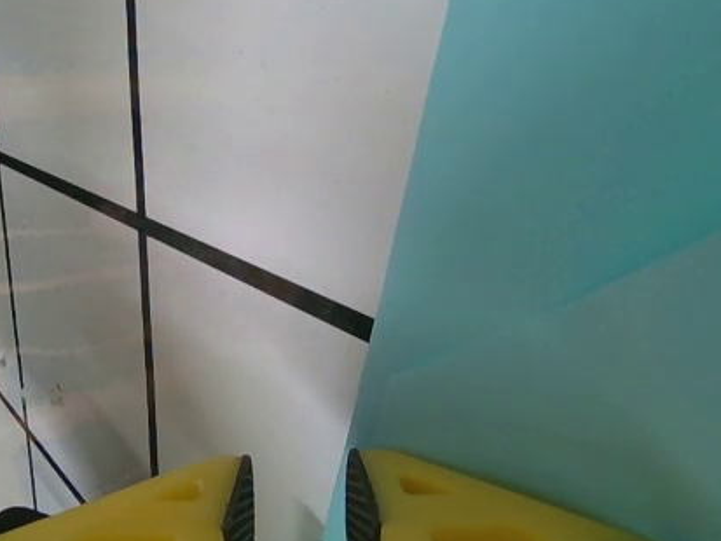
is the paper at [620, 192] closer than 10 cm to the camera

yes

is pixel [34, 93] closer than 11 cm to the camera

no

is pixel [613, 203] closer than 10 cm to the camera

yes

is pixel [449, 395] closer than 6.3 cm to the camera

no

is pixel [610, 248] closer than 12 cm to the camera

yes

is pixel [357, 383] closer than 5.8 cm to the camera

no

